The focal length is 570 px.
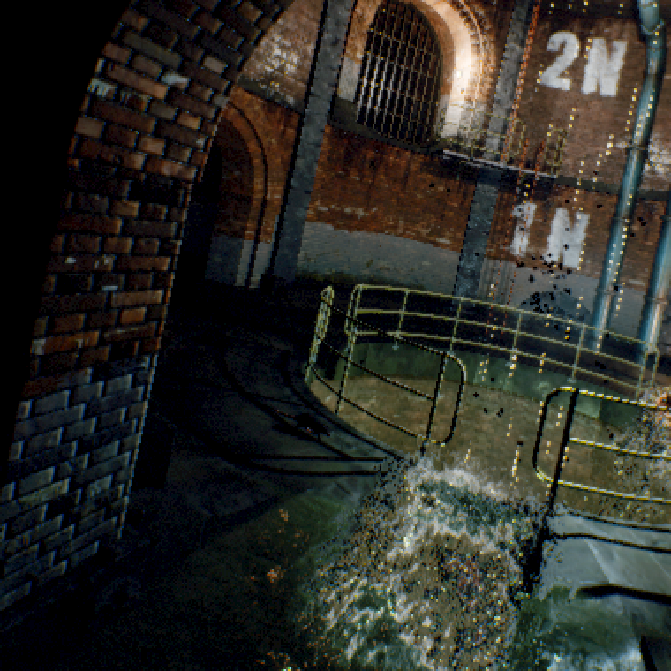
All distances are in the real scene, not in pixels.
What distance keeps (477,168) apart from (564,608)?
13.2 m

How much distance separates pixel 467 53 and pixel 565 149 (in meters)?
3.99

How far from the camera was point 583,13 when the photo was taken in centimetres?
1410

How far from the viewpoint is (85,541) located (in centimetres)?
346

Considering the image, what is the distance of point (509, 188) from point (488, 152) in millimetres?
1209

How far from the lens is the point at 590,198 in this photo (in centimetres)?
1482

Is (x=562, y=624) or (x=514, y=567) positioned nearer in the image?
(x=562, y=624)

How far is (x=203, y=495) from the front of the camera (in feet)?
15.6

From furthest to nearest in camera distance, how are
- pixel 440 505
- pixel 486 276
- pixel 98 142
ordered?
pixel 486 276 → pixel 440 505 → pixel 98 142

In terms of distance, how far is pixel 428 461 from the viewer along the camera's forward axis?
13829mm

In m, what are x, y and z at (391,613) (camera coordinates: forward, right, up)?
(4.34, 0.42, -1.93)

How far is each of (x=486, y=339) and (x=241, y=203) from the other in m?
7.17

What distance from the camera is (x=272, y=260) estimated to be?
13.9 metres

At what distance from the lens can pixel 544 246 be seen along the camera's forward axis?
50.8 feet

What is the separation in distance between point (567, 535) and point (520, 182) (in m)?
12.0

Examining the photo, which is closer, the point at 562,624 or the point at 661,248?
the point at 562,624

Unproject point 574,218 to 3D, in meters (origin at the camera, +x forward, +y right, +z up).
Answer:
(15.08, 6.82, 3.31)

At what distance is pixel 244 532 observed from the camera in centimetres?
469

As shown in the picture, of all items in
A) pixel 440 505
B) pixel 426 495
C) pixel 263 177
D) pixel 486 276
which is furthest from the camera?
pixel 486 276

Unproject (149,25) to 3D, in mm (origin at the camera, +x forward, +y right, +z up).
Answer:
(2436, -814, 1356)

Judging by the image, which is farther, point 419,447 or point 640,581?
point 419,447

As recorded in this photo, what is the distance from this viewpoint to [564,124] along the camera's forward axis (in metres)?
14.8

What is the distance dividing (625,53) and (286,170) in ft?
33.0
